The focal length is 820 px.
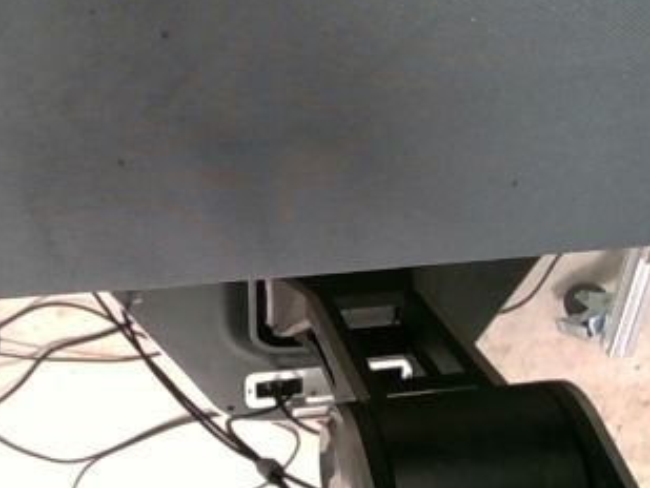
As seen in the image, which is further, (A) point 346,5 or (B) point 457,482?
(B) point 457,482

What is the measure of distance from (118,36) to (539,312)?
4.342 feet

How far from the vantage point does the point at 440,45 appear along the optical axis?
0.705ft

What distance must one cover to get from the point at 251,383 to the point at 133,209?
81.1cm

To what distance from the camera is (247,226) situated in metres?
0.232

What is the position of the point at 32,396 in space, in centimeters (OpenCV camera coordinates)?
(-49.6, 26.0, 135.3)

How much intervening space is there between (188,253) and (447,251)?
78 mm

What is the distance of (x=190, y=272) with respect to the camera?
236 millimetres

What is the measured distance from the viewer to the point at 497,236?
0.832ft

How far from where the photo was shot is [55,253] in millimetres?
223

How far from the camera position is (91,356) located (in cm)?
132.9

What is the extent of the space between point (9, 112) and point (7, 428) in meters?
1.322

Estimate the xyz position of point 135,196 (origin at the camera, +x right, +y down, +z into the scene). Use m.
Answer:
(-0.052, -0.013, 0.219)

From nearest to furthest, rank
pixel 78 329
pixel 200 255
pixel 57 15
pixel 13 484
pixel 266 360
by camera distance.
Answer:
pixel 57 15
pixel 200 255
pixel 266 360
pixel 78 329
pixel 13 484

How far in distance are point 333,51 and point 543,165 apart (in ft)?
0.241

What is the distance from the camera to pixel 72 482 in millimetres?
1478

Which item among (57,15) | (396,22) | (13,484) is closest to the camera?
(57,15)

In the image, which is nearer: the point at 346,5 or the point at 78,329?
the point at 346,5

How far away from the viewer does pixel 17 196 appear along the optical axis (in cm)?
21.1

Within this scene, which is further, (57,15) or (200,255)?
(200,255)

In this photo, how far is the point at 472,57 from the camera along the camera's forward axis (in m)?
0.219

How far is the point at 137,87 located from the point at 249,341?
786mm

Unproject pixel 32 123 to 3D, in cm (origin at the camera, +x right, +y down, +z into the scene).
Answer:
(-7.5, -3.1, 20.0)
